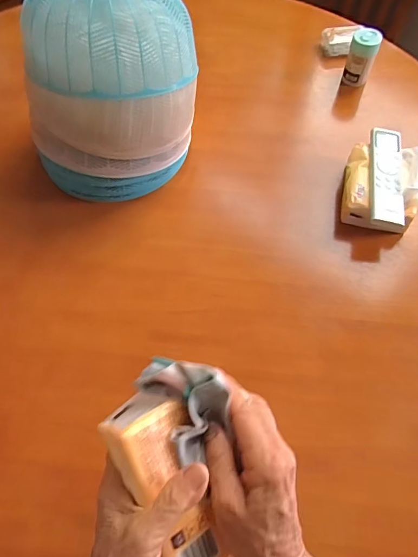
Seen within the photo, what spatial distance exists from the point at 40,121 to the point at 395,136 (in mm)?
517

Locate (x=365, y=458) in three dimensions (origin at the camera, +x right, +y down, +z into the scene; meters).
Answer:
(0.182, 0.209, 0.473)

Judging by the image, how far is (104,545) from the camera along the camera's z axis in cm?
26.8

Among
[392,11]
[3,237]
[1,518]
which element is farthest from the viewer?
[392,11]

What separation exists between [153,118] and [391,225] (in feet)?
1.154

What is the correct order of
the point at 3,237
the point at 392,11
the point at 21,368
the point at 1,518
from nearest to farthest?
the point at 1,518, the point at 21,368, the point at 3,237, the point at 392,11

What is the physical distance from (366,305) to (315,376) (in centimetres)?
12.1

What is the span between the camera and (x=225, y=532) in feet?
0.881

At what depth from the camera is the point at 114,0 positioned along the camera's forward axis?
475 mm

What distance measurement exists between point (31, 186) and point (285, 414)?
1.711 ft

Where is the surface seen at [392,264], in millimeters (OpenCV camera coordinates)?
(259, -20, 578)

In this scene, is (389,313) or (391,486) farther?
(389,313)

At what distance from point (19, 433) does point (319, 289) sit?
1.379 feet

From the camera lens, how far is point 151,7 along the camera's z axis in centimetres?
49.3

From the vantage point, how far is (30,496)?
1.543 ft

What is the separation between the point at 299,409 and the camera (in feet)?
1.665

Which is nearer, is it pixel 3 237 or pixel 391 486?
pixel 391 486

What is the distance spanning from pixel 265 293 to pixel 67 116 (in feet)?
1.150

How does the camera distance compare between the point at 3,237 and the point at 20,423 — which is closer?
the point at 20,423

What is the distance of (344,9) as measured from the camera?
125.1 cm

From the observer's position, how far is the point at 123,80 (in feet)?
1.641

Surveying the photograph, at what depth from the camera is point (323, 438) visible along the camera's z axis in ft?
1.611

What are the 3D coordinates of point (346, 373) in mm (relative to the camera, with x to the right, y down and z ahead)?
(172, 120, 512)
